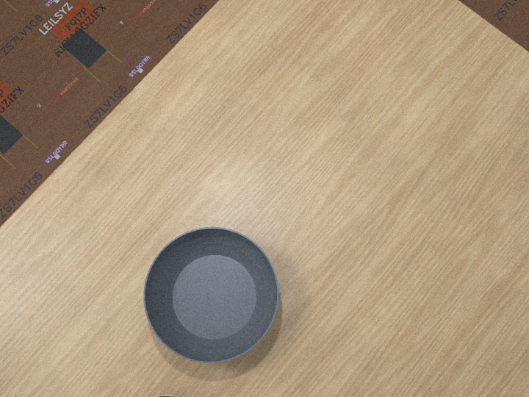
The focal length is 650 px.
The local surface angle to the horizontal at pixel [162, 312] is 52°.
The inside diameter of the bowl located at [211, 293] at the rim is 11 cm.
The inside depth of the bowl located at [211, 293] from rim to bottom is 3 cm.
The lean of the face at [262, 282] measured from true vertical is 41°.
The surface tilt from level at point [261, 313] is 50°.
